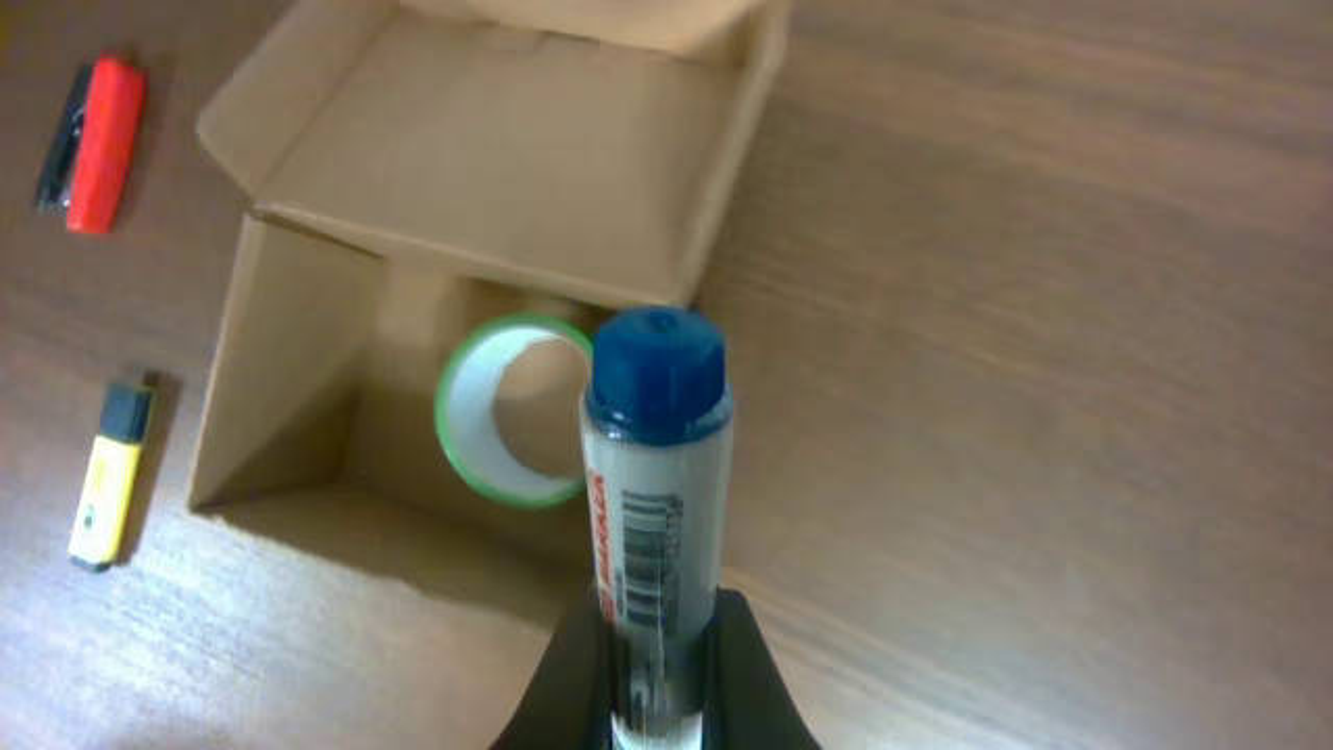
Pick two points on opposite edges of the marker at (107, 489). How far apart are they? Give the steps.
Physical span ≈ 11.8 cm
Endpoints: (88, 569), (133, 385)
Span in the image = √((133 − 88)² + (569 − 385)²) = 189 px
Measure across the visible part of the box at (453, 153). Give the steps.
Physical span ≈ 21.8 cm
Endpoints: (211, 153), (744, 153)
Span in the image = 744 − 211 = 533 px
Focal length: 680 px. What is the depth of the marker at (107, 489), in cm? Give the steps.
Depth = focal length × physical span ÷ span in the image = 680 × 11.8 ÷ 189 = 42.5 cm
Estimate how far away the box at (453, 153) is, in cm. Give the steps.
Depth = focal length × physical span ÷ span in the image = 680 × 21.8 ÷ 533 = 27.8 cm
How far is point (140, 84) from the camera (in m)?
0.414
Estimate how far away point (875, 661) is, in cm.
33.2
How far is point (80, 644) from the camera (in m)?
0.420
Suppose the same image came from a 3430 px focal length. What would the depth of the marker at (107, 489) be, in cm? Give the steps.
Depth = focal length × physical span ÷ span in the image = 3430 × 11.8 ÷ 189 = 214.1 cm
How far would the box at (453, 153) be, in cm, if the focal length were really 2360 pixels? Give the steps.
Depth = focal length × physical span ÷ span in the image = 2360 × 21.8 ÷ 533 = 96.5 cm
